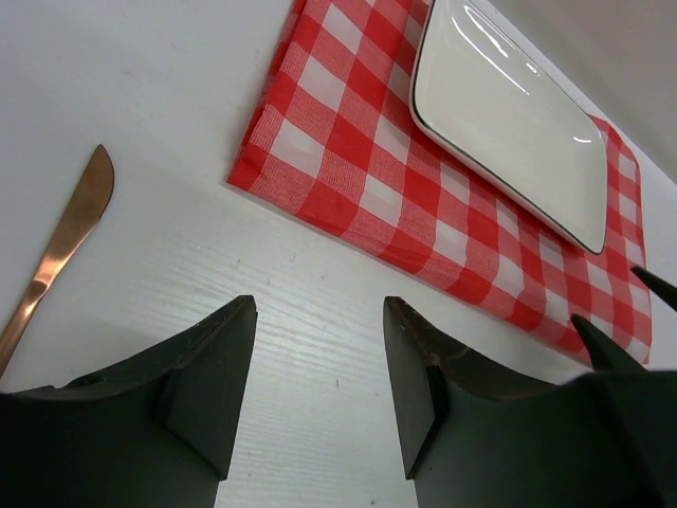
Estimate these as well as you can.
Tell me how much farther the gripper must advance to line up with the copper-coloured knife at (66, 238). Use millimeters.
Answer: 45 millimeters or so.
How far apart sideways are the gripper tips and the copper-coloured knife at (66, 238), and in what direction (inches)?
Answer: From here, 4.7 inches left.
